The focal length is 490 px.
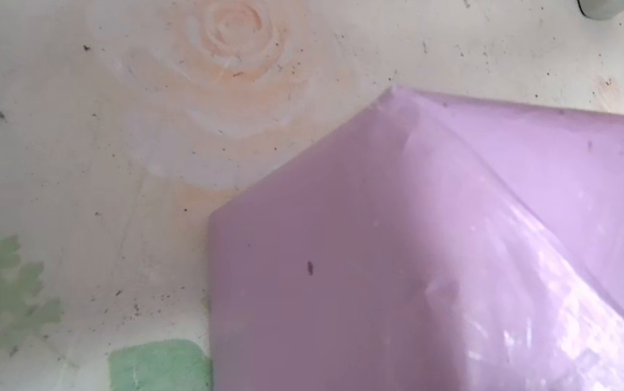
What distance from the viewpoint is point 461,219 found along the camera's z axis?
7.7 centimetres

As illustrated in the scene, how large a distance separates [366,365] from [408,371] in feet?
0.038

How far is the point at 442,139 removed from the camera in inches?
3.09

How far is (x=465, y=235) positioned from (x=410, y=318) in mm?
15

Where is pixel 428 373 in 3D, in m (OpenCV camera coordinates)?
(0.019, 0.026, 0.075)

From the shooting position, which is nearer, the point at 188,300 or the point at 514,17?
the point at 188,300

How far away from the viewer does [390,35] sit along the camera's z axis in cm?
24.5

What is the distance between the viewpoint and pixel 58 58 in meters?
0.184

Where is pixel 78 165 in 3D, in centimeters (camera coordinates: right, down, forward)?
(-7.0, -0.9, 18.1)

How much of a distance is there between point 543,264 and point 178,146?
0.145m

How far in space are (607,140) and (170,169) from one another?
14.8 cm

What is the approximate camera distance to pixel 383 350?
0.273 feet

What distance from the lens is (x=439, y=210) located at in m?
0.077

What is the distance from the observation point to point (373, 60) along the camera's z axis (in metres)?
0.237

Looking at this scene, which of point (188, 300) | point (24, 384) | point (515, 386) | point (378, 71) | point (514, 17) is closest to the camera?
point (515, 386)

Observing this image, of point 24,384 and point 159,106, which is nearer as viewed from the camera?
point 24,384

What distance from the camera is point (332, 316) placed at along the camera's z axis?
0.326 feet

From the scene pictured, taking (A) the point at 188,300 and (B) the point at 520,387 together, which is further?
(A) the point at 188,300

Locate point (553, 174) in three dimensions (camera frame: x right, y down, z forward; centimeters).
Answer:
(4.7, -0.4, 8.6)

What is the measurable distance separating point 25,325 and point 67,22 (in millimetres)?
90

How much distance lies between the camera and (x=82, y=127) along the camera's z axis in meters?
0.183

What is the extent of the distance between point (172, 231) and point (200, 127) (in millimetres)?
37

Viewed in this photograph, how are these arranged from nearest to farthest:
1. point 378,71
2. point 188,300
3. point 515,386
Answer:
point 515,386 < point 188,300 < point 378,71
